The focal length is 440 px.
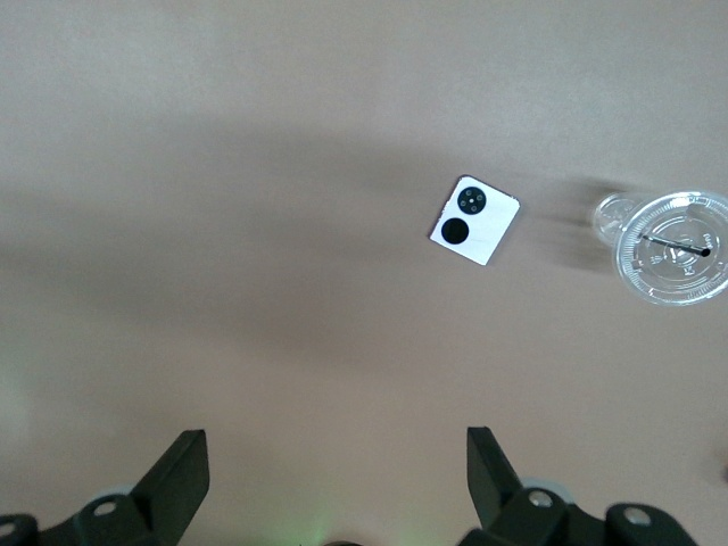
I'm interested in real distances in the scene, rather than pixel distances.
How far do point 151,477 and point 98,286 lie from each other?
63.8cm

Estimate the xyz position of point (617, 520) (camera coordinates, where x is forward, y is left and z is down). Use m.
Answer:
(0.095, -0.054, 0.053)

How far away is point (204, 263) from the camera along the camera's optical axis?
1.996 feet

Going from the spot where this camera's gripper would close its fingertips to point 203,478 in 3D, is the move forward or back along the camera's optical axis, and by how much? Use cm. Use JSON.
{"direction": "back", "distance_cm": 1.8}

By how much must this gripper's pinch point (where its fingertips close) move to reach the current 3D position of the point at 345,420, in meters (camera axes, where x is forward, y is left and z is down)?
(0.478, 0.021, 0.153)

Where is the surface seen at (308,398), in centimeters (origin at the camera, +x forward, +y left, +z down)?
(64.2, 8.5, 18.1)

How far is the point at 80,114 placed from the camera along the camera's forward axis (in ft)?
1.89

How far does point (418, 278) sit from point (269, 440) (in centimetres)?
35.6

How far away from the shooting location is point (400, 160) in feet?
1.70

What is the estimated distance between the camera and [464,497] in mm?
642

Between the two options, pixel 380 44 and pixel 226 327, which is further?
pixel 226 327

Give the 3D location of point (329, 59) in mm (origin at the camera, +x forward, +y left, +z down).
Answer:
(498, 43, -245)

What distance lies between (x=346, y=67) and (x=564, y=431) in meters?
0.53

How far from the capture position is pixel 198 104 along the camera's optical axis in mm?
542

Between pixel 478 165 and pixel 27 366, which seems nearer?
pixel 478 165

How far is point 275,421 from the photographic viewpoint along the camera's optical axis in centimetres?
66.7

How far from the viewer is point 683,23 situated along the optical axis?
425 millimetres

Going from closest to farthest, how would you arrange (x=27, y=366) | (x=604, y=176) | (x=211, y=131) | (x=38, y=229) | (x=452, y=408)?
(x=604, y=176) → (x=211, y=131) → (x=452, y=408) → (x=38, y=229) → (x=27, y=366)

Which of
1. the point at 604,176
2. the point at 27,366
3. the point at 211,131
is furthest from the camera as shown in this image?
the point at 27,366

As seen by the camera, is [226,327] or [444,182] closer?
[444,182]

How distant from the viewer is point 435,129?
1.637 feet

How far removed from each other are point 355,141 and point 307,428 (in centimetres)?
41.9

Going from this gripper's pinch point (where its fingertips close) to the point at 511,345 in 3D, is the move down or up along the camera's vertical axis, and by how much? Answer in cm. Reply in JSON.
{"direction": "down", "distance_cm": 3.0}

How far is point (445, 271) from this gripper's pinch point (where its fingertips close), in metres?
0.40

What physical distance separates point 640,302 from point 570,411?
16.6 centimetres

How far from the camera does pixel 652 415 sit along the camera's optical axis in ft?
1.80

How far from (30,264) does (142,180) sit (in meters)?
0.25
